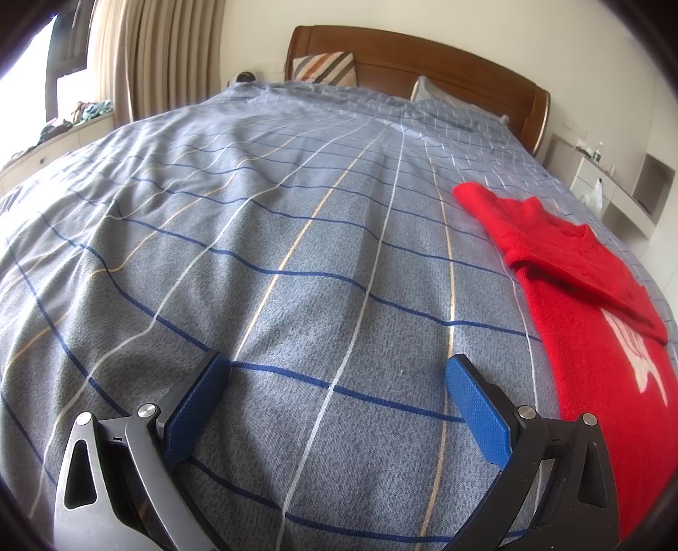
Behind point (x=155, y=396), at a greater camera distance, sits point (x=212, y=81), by 146 cm.
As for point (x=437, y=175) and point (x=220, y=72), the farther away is point (x=220, y=72).
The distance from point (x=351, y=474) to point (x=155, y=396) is 7 cm.
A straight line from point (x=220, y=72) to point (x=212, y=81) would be 11 cm long.
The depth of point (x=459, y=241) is 18 cm.
